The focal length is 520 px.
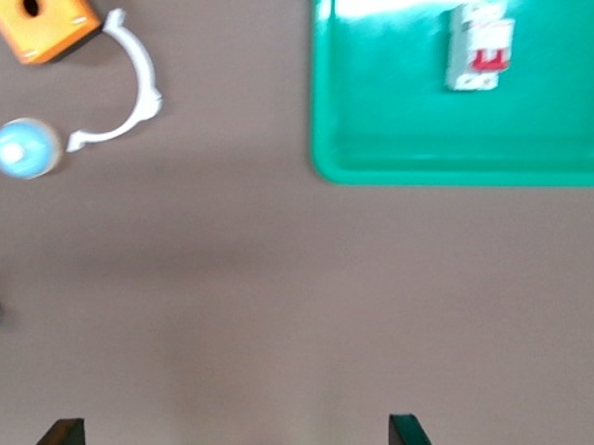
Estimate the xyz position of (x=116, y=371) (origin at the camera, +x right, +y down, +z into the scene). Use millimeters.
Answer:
(-228, 189, 643)

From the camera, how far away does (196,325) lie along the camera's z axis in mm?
625

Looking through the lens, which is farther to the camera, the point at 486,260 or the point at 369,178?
the point at 486,260

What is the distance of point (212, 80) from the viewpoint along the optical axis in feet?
1.787

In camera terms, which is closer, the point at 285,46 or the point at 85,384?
the point at 285,46

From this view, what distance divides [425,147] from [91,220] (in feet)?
1.250

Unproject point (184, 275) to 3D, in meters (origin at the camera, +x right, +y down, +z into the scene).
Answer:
(-0.133, 0.063, 0.606)

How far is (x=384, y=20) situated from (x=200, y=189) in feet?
0.849

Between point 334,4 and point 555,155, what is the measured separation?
0.923 feet

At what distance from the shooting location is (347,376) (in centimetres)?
64.4

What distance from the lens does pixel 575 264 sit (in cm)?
60.3

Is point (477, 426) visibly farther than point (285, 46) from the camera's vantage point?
Yes

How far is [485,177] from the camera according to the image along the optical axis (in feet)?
1.808

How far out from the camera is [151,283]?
610 millimetres

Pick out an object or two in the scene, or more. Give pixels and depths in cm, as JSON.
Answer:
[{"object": "white-grey circuit breaker", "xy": [481, 45], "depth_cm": 47.4}, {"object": "green tray", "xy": [331, 73], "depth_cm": 53.2}]

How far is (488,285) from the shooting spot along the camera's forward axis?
0.610 meters

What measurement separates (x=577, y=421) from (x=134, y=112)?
648 millimetres

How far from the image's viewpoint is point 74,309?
619 mm
